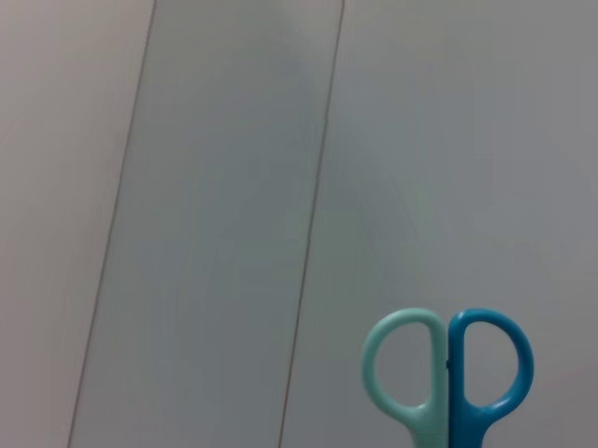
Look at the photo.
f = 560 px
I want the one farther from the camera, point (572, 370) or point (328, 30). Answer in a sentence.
It would be point (328, 30).
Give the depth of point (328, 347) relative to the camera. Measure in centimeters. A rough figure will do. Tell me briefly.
Depth: 52 centimeters.
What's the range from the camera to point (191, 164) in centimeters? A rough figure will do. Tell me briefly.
About 71 centimeters.
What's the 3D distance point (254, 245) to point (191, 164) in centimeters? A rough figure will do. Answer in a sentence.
That's roughly 17 centimeters.
